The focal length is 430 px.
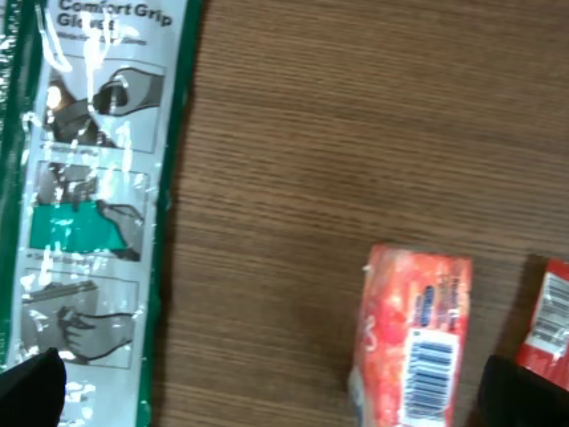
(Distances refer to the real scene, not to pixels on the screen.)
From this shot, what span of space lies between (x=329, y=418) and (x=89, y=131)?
0.167m

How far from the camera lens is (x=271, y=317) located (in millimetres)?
196

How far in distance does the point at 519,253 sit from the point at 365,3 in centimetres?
13.4

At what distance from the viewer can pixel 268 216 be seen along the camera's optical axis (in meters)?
0.197

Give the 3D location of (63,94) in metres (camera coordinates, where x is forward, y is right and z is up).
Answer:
(0.184, -0.096, 0.052)

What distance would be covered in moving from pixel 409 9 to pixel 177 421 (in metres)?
0.218

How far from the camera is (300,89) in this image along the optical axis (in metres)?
0.198

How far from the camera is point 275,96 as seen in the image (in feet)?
0.650

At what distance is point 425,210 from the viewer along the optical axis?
0.198 metres

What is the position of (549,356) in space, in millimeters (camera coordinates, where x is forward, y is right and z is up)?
(183, 112, -60)

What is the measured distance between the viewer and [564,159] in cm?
19.8

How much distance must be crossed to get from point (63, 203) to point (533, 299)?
21.4 centimetres

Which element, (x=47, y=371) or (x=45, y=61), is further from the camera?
(x=45, y=61)

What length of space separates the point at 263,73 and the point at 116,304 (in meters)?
0.122

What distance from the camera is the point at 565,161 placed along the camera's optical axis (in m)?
0.198

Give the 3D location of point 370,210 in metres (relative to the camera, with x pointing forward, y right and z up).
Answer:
(0.197, 0.039, 0.001)

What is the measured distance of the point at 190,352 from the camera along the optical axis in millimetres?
196

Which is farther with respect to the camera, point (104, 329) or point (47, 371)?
point (104, 329)

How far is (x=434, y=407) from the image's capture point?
0.470ft

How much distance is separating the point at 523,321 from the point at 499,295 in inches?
0.64

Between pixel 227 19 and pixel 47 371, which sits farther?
pixel 227 19
